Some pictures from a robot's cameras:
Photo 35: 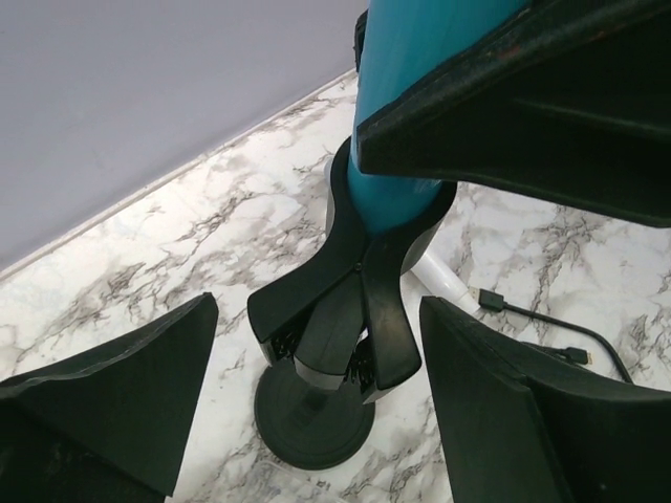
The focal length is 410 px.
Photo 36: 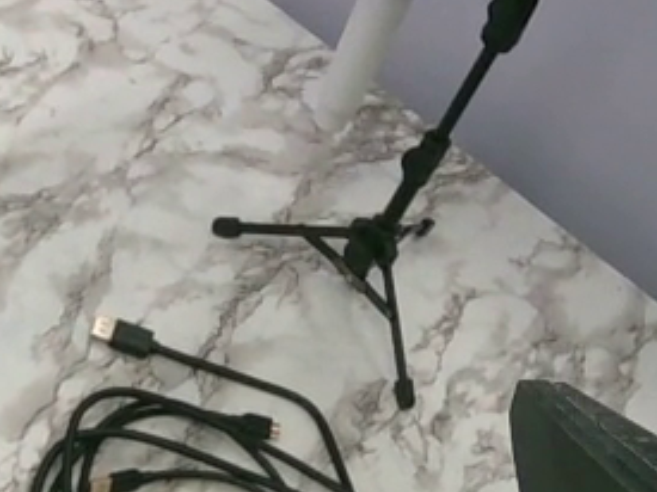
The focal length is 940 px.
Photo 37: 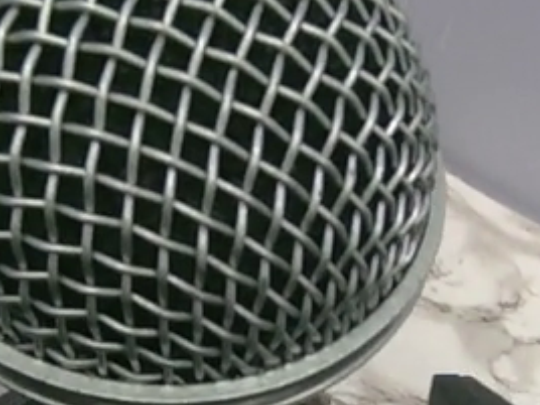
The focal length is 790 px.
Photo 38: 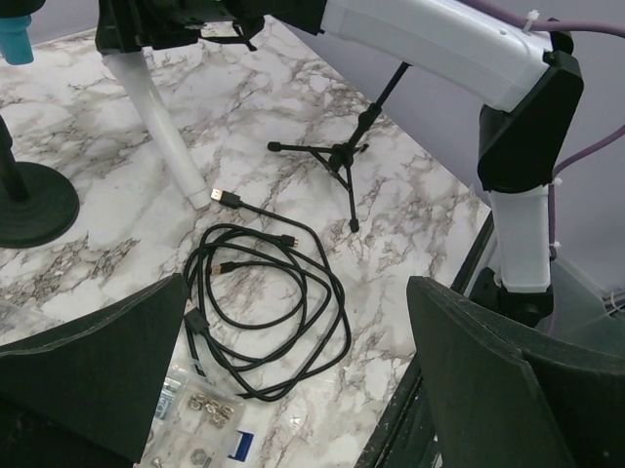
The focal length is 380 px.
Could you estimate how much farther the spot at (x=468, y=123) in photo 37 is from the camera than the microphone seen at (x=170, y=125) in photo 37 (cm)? 52.3 centimeters.
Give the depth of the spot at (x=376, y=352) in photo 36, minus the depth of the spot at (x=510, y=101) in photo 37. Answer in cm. 14.0 centimeters.
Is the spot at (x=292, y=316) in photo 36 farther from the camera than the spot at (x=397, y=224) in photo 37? Yes.
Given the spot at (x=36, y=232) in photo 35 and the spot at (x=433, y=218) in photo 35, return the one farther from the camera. The spot at (x=36, y=232) in photo 35.
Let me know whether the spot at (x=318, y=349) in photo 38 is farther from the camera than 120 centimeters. No.
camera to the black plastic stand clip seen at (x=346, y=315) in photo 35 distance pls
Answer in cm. 12.1 centimeters.
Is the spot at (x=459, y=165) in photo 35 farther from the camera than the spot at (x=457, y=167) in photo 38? No.
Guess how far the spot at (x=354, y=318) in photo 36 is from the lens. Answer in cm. 71.2 centimeters.
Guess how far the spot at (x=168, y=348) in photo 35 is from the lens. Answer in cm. 10.5 centimeters.
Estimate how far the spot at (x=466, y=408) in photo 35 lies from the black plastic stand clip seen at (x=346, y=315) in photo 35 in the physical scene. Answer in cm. 4.1 centimeters.
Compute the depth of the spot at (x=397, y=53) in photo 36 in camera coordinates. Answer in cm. 95.4 centimeters.
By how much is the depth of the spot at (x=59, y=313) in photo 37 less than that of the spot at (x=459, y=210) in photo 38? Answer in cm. 68.0 centimeters.
